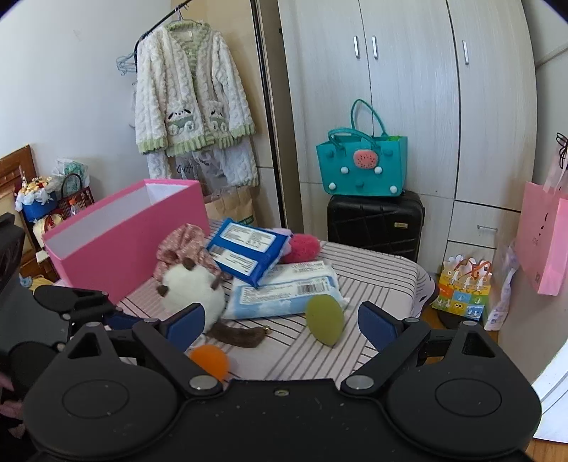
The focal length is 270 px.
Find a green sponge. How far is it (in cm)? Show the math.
Location: (324, 313)
Edges: (324, 294), (324, 343)
Apparent size = 343 - 294 = 49 px
Physical size ≈ 5.2 cm
Distance = focal length · physical size / apparent size = 270 · 5.2 / 49 = 28.7 cm
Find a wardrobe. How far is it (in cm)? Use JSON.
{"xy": [446, 73], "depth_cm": 65.8}
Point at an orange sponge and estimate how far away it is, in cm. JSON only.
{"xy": [209, 358], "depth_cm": 22.3}
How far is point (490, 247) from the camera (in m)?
0.879
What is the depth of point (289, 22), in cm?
82.2
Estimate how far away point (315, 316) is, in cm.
26.7
